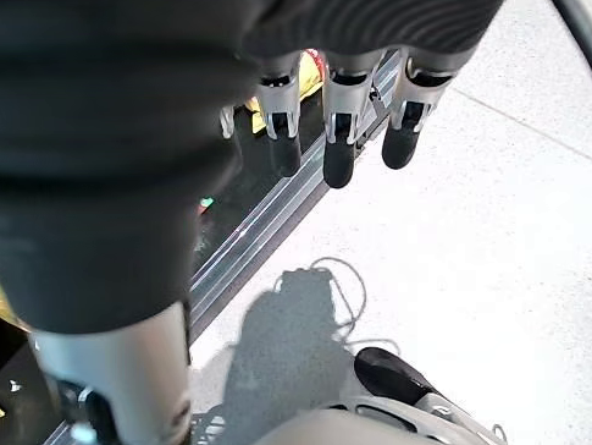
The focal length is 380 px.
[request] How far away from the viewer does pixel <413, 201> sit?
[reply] 62 centimeters
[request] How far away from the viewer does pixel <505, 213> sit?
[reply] 61 centimeters
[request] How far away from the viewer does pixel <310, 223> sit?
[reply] 62 centimeters
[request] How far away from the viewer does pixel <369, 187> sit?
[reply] 63 centimeters
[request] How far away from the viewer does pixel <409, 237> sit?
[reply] 61 centimeters
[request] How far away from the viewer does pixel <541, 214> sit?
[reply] 60 centimeters
